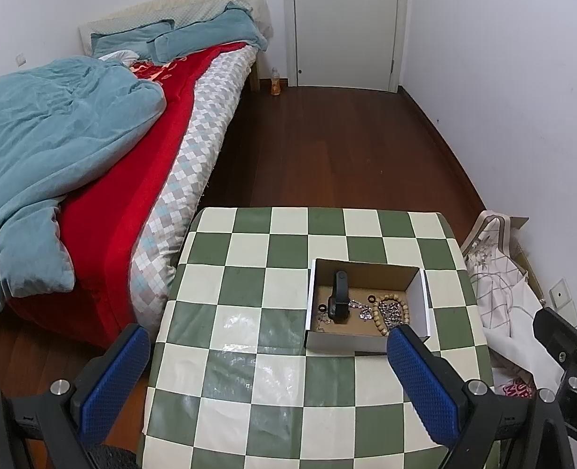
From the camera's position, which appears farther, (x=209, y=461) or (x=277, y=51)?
(x=277, y=51)

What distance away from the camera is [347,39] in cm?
184.5

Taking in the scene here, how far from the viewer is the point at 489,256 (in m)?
0.816

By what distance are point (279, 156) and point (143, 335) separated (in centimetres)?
148.3

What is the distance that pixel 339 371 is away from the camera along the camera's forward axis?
394 mm

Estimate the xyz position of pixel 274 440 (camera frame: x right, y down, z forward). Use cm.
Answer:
(-1.4, 28.4, 32.6)

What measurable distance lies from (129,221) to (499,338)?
987mm

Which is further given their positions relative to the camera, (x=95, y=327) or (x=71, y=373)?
(x=71, y=373)

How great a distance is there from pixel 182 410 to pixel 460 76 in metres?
1.792

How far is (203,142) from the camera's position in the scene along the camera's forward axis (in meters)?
0.804

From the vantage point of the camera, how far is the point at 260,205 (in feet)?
4.142

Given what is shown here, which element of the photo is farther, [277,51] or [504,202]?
[277,51]

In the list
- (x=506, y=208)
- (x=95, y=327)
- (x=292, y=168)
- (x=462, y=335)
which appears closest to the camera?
(x=462, y=335)

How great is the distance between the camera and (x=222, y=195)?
4.299 ft

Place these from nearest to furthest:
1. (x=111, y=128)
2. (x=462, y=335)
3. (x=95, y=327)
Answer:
(x=462, y=335)
(x=95, y=327)
(x=111, y=128)

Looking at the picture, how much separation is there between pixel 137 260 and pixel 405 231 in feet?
1.774

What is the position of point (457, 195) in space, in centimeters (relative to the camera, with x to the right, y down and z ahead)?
(89.8, -20.7, 133.4)

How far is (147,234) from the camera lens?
53.5 cm

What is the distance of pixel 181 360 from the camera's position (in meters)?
0.399

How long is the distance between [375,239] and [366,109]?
170.6 centimetres

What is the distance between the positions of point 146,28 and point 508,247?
2568mm

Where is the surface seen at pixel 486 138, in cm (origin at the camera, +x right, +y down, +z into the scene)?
(95.2, -45.7, 108.8)

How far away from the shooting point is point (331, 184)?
135.6 cm
